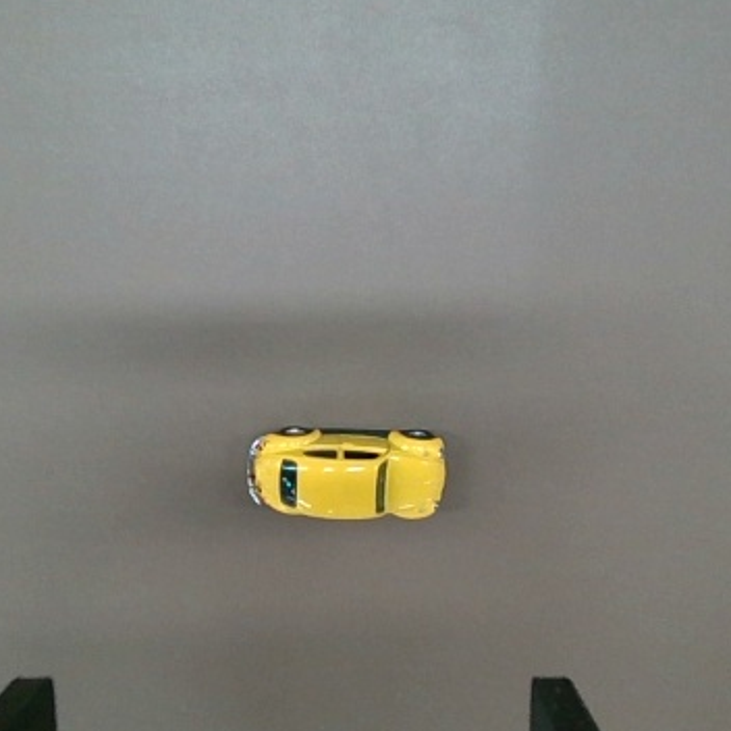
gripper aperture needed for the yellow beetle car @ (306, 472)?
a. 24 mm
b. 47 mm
b
